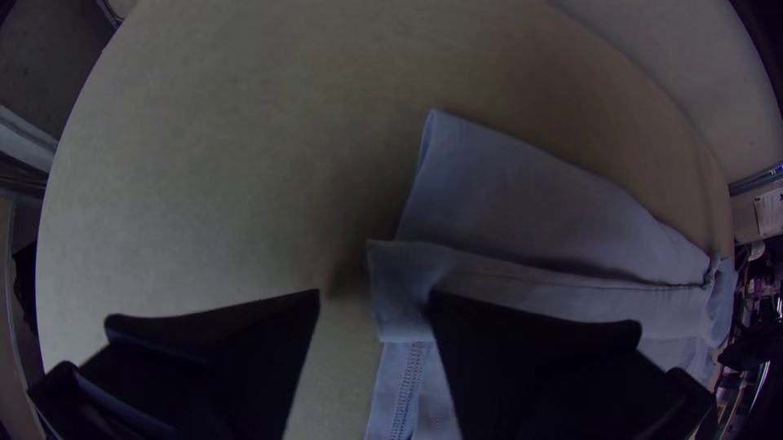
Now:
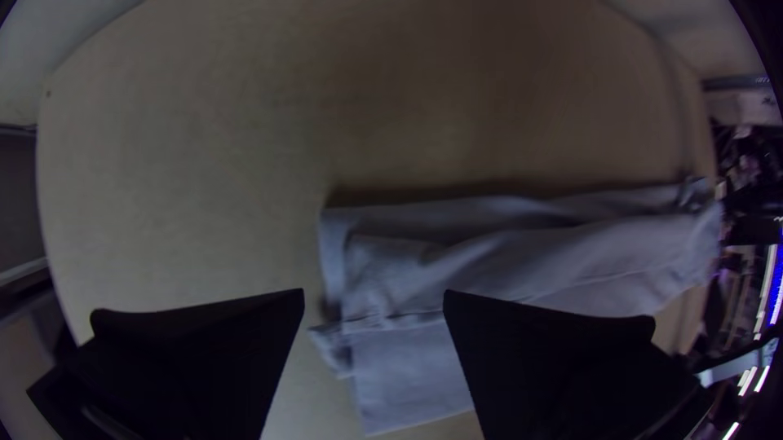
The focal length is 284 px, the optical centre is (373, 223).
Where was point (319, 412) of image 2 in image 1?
[306, 408]
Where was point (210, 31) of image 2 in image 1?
out of view
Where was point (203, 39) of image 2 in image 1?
out of view
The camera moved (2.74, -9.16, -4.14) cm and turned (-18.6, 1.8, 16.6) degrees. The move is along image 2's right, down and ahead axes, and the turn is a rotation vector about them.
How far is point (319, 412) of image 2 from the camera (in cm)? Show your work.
In image 1: (306, 408)
Lens distortion: too large to triangulate
Estimated depth: about 18.5 cm
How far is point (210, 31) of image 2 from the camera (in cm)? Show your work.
In image 1: out of view, so can't triangulate
Estimated depth: about 15.0 cm
